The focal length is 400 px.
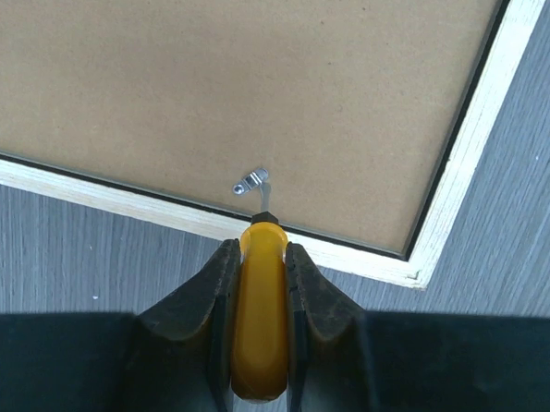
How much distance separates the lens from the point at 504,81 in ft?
0.626

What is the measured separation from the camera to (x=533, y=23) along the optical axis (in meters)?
0.183

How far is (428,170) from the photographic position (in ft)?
0.715

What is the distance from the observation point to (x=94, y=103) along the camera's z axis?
214 millimetres

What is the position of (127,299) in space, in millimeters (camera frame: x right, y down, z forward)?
(-98, 62, 263)

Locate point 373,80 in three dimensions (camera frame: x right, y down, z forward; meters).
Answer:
(0.050, -0.064, 0.204)

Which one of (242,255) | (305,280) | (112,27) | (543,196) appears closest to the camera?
(305,280)

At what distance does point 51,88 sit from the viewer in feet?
0.697

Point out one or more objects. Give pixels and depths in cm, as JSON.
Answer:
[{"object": "metal clip", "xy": [251, 182], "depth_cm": 22.4}, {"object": "yellow-handled screwdriver", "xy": [262, 311], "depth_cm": 8.3}]

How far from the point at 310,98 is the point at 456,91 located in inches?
2.93

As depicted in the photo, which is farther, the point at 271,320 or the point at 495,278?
the point at 495,278

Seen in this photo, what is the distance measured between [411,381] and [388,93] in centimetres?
19.5

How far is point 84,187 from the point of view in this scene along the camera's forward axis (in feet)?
0.750

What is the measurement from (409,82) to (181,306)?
6.69 inches

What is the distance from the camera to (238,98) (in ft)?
0.689

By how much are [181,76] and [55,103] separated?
7.3 cm

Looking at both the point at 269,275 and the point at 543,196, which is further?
the point at 543,196

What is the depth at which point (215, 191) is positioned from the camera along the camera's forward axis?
8.96 inches
